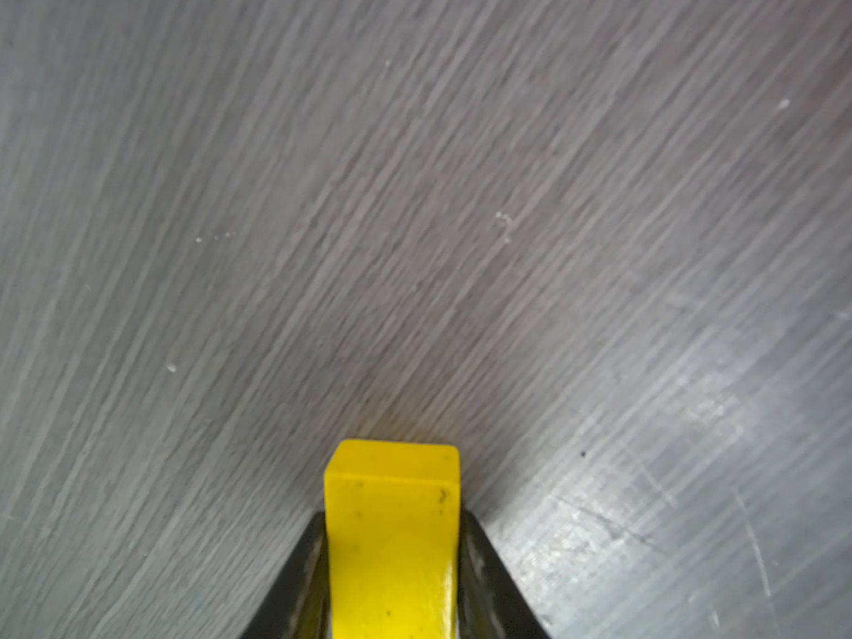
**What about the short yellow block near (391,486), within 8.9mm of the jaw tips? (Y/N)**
N

